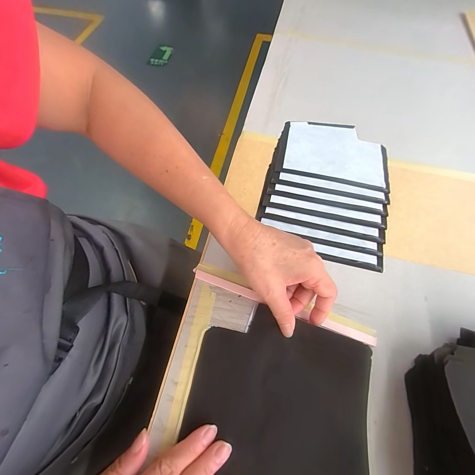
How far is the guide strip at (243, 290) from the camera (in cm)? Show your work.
Opposite edges: (195, 268), (376, 338)
True size ≈ 22.6 cm
Size in the image = √((376 − 195)² + (338 − 268)²) = 194 px
Focal length ≈ 250 px
Depth = focal length × true size / size in the image = 250 × 22.6 / 194 = 29.1 cm
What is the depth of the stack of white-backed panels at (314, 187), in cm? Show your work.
Opposite edges: (326, 122), (327, 260)
True size ≈ 20.6 cm
Size in the image = √((327 − 326)² + (260 − 122)²) = 138 px
Depth = focal length × true size / size in the image = 250 × 20.6 / 138 = 37.3 cm
